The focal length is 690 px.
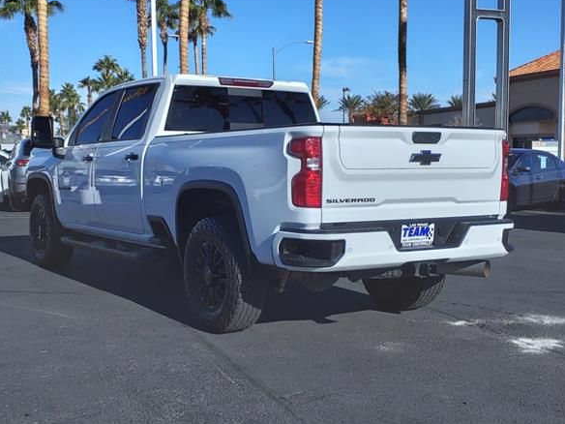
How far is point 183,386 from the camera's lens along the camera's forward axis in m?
4.53

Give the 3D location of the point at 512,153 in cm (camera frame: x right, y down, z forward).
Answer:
(573, -146, 1736)

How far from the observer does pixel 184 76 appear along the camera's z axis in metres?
6.84

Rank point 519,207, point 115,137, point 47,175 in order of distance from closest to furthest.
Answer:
point 115,137
point 47,175
point 519,207

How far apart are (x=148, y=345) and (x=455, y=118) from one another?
29662 millimetres

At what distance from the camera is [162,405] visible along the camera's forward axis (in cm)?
421

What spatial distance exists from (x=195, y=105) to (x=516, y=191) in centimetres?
1157

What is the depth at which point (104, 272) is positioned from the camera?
29.1 ft

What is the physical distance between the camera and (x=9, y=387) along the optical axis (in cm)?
460

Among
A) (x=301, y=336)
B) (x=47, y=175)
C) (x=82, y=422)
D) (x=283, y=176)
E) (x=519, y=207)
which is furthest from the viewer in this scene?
(x=519, y=207)

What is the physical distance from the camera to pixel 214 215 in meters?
5.91

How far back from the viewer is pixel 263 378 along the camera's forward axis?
4.68m

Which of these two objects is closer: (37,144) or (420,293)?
(420,293)

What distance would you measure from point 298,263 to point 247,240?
580mm

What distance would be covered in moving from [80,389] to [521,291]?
4.86m

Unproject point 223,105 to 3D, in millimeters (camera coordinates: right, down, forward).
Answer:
(-607, -1109, 7200)

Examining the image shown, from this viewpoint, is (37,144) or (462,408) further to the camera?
(37,144)

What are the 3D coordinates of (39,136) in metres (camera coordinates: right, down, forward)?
(-2.85, -0.88, 8.11)

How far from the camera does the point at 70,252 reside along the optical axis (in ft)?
29.0

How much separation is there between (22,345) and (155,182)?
5.82ft

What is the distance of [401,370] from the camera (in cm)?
481

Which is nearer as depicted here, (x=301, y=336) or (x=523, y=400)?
(x=523, y=400)

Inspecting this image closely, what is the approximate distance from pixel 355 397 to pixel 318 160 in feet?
5.12
